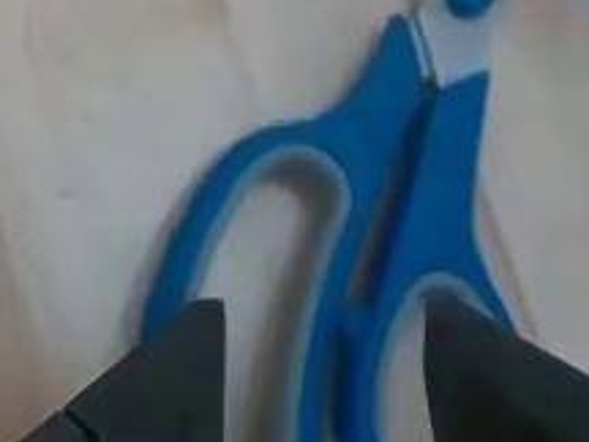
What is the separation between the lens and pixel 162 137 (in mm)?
161

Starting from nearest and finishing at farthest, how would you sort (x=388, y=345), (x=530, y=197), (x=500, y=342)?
(x=500, y=342) → (x=388, y=345) → (x=530, y=197)

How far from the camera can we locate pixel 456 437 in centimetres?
9.5

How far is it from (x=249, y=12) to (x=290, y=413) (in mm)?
77

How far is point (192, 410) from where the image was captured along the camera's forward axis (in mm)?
78

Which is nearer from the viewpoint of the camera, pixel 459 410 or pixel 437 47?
pixel 459 410

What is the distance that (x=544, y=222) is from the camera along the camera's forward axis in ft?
0.62

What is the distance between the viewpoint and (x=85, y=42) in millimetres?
160

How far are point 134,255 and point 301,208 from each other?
0.03 metres

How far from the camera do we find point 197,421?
79mm

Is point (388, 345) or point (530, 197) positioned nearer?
point (388, 345)

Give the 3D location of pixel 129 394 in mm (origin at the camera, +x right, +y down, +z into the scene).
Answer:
(-15, 15, 78)

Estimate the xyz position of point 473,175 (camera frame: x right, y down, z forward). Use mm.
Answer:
(36, -9, 183)

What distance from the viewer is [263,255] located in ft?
0.54

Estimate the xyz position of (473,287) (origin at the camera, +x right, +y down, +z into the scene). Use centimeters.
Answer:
(3.5, 1.3, 17.8)

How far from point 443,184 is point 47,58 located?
3.18 inches

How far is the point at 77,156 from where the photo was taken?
0.508ft

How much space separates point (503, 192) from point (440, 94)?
0.02 meters

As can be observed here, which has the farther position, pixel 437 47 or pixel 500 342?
pixel 437 47

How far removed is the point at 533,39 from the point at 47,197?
113 mm

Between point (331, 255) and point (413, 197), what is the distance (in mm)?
21

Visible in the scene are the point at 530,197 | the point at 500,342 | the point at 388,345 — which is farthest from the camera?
the point at 530,197

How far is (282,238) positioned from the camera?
0.546 feet
